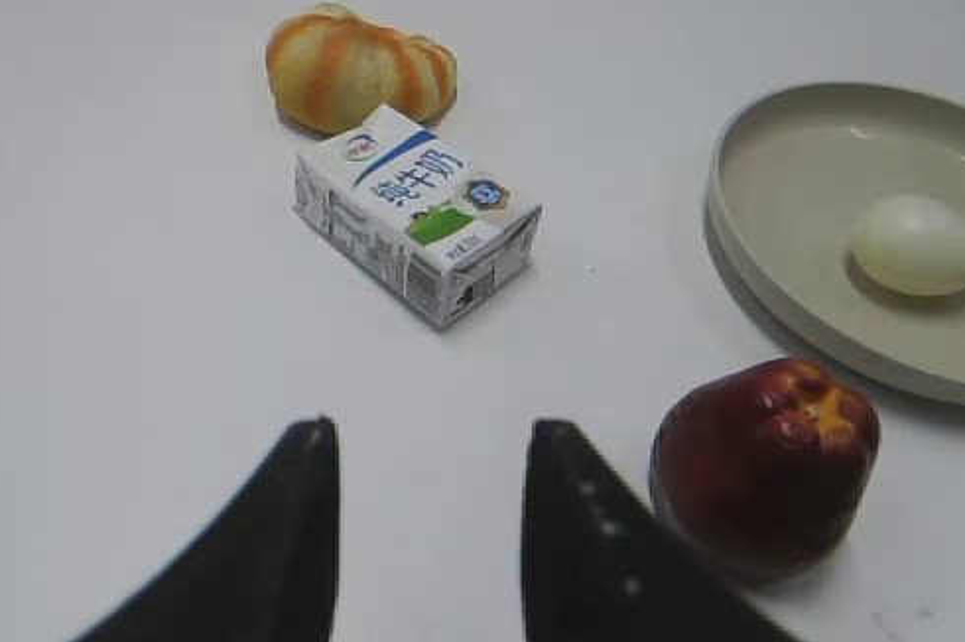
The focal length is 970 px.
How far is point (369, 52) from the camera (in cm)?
48.9
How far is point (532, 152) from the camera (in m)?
0.516
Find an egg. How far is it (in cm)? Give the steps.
Location: (914, 245)
Edges: (904, 291), (934, 201)
Span in the image = sqrt((934 - 904)**2 + (291 - 201)**2) = 95 px
Physical span ~ 4.2 cm
Distance = focal length * physical span / span in the image = 970 * 4.2 / 95 = 42.9 cm
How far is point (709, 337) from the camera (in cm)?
42.7
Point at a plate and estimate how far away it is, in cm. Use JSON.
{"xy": [806, 156], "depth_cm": 51.1}
